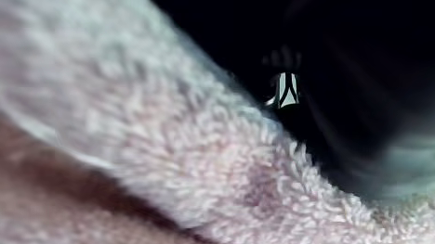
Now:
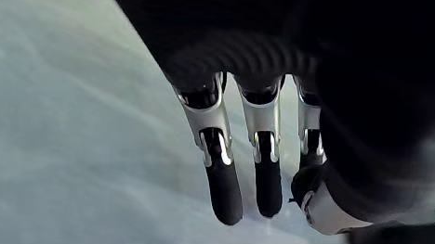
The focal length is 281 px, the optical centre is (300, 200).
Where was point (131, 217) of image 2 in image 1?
hidden
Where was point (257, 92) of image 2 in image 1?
on the gripper
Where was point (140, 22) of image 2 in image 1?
on the gripper
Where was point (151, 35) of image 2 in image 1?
on the gripper
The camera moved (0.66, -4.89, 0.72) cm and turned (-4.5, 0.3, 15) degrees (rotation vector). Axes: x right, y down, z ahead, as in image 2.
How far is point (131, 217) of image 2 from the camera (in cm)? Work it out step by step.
Match in image 1: hidden, so can't triangulate
Depth ≈ 17.1 cm
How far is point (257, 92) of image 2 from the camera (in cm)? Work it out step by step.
Match in image 1: it moves with the camera, so can't triangulate
Depth ≈ 9.8 cm
